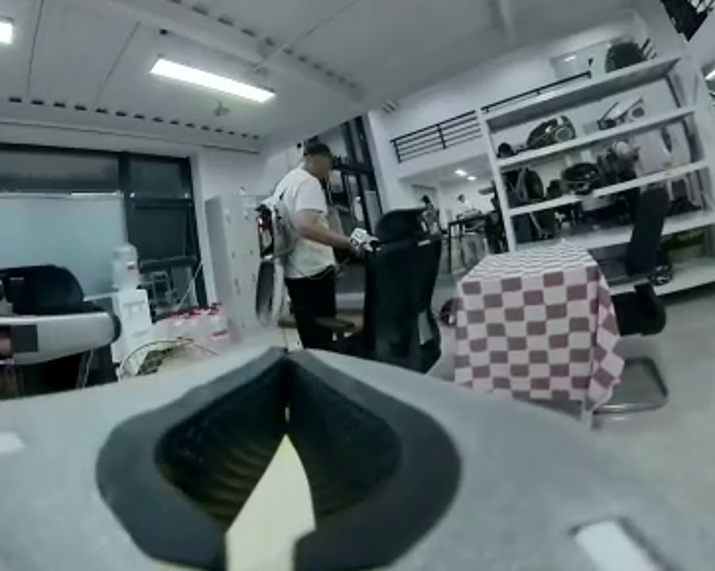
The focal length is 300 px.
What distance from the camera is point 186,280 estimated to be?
3517 mm

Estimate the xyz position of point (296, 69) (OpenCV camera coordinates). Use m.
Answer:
(-0.499, -1.999, 2.254)

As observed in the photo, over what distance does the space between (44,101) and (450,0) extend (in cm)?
404.0

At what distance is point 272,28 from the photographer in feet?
5.784

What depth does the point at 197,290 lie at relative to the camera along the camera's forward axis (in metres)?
3.632

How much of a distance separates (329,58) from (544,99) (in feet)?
6.693

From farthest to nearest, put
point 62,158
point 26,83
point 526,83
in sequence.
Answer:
1. point 526,83
2. point 62,158
3. point 26,83

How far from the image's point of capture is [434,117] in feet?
23.652

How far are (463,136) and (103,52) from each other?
783.1 centimetres

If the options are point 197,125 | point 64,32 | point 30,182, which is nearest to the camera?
point 64,32

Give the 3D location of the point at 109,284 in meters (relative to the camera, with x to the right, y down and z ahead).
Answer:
(-2.774, 0.155, 2.708)

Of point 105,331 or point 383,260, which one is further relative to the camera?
point 383,260

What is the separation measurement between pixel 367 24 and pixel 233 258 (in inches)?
114.56

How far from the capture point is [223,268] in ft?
11.048

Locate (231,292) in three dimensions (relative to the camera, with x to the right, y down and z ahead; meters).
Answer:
(-1.473, 0.130, 3.374)

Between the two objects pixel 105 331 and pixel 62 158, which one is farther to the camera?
pixel 62 158

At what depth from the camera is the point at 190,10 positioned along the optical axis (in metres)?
1.269

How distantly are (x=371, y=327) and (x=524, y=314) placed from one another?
701 mm

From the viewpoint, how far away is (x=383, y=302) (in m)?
1.450

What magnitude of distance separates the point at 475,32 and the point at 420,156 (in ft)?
18.089

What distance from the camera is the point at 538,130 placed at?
221.7cm

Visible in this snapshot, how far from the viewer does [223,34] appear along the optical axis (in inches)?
60.85

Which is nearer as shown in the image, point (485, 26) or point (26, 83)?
point (26, 83)
